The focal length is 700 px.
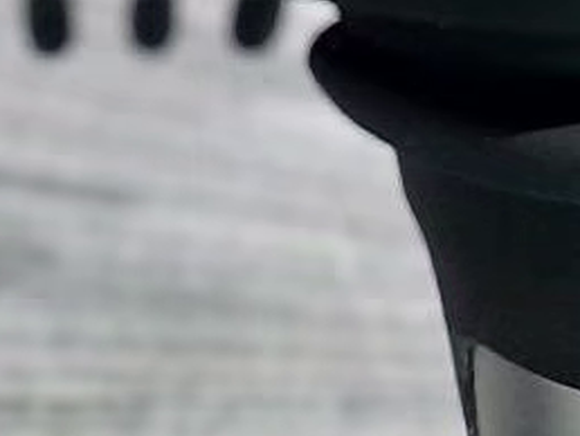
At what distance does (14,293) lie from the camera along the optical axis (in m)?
0.260

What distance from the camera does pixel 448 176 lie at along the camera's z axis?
87mm

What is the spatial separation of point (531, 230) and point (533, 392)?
0.025 metres

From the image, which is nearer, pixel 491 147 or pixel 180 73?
pixel 491 147

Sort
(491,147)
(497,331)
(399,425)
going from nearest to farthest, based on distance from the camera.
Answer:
(491,147) → (497,331) → (399,425)

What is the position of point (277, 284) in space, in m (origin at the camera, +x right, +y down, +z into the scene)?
(-0.007, 0.032, 0.349)

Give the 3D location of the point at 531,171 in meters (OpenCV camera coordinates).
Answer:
(0.022, -0.005, 0.073)

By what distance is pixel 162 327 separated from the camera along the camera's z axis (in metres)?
0.297

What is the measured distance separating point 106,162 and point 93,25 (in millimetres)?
82

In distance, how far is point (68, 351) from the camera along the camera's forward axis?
26.5cm

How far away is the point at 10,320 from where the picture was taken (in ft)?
0.835

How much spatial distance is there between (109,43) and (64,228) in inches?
4.42

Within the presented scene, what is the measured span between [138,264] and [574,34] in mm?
255

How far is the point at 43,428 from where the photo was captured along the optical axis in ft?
0.816

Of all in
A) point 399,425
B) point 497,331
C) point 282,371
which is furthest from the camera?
point 399,425

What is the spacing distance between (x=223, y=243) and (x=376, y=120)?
25.9 cm

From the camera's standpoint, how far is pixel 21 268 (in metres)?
0.265

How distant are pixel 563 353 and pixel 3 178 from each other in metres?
0.237

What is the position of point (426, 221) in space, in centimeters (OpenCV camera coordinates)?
(1.7, 0.0, 9.7)

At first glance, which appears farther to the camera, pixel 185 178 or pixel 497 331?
pixel 185 178

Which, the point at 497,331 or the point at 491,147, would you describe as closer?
the point at 491,147

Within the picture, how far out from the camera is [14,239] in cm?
26.8

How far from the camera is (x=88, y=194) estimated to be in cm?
30.0
